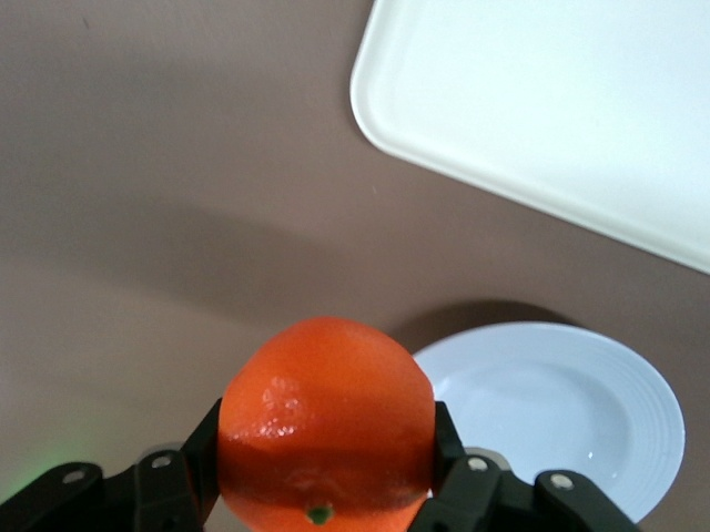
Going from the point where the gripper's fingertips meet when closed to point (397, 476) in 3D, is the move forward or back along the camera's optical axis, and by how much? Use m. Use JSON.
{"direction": "back", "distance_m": 0.046}

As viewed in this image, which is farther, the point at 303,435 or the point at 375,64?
the point at 375,64

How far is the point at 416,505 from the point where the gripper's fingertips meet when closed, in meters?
0.047

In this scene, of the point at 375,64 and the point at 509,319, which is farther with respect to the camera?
the point at 509,319

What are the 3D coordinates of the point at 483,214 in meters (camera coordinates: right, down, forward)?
(0.077, -0.035, 0.266)

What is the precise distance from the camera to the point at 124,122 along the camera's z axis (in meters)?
0.262

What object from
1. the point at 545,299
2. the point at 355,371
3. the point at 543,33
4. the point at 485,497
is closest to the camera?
the point at 485,497

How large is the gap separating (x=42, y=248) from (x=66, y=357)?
0.092 m

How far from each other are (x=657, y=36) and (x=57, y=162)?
1.169ft

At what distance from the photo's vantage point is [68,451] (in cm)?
37.9

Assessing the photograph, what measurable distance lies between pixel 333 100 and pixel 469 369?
192mm

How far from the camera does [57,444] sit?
377mm

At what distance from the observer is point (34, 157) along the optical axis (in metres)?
0.276

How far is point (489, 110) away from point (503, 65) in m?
0.023

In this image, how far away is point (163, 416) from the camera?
0.353 metres

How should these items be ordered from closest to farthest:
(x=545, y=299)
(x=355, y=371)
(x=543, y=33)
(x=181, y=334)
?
(x=355, y=371)
(x=543, y=33)
(x=545, y=299)
(x=181, y=334)

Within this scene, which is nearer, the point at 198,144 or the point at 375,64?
the point at 375,64

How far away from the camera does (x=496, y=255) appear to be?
27.6cm

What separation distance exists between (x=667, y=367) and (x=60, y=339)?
0.447 metres

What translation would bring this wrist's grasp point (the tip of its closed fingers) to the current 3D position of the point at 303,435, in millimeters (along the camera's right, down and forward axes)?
(-4, -18, -50)

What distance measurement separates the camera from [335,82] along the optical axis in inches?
9.60

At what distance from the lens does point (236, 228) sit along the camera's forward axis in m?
0.283

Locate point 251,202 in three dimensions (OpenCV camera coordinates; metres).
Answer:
(-0.069, -0.044, 0.275)

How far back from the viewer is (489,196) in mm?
261

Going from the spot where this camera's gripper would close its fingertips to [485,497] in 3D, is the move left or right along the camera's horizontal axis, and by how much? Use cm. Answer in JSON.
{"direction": "right", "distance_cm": 3.9}

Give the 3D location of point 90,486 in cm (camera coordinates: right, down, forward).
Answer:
(-6.4, 5.1, 10.1)

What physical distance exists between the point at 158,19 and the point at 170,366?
237 mm
